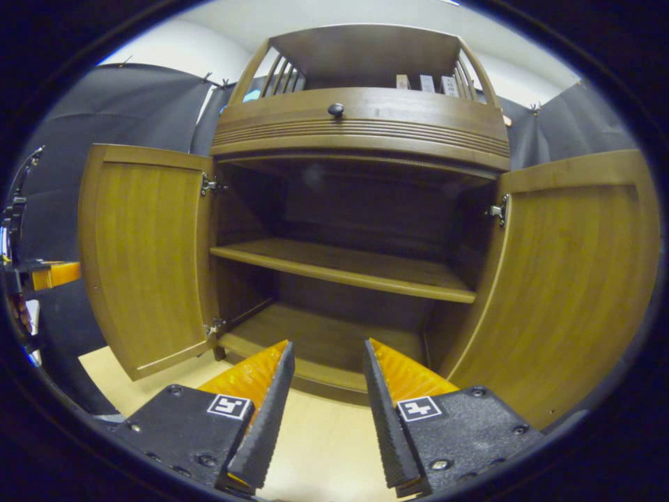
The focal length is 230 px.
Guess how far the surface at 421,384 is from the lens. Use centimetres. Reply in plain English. The camera is 7.7cm from the surface at 421,384.
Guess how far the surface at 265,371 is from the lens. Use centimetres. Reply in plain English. The camera is 9.3cm from the surface at 265,371.
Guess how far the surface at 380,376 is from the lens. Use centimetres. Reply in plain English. The camera is 8.9cm from the surface at 380,376.
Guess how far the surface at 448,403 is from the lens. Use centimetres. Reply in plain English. The camera is 5.4cm from the surface at 448,403.
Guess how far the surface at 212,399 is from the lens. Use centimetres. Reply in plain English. The camera is 5.5cm from the surface at 212,399.
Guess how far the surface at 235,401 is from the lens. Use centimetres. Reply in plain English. The camera is 5.7cm from the surface at 235,401.
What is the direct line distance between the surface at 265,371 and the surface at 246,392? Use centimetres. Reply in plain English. approx 2.2cm
